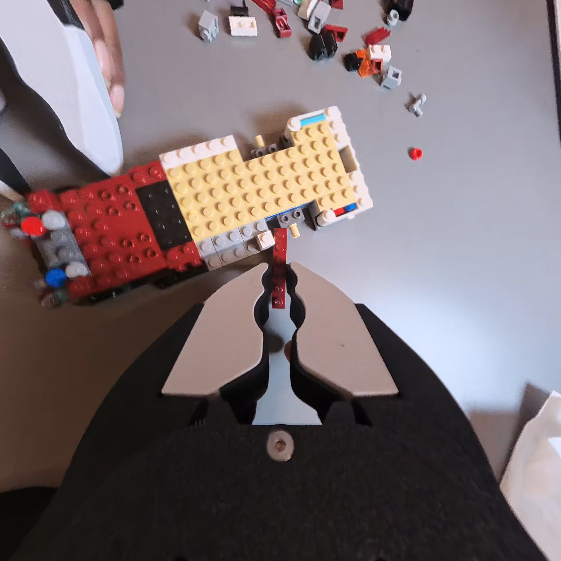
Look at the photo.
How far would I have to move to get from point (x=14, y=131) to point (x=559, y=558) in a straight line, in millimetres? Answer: 395 mm.
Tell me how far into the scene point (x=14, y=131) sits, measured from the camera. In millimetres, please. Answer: 127 mm.
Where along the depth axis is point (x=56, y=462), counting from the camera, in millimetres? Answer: 128 mm.
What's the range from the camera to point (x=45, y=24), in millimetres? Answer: 81 mm.
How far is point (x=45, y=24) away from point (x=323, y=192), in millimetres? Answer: 126 mm.
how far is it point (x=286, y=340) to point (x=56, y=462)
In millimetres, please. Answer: 142 mm.
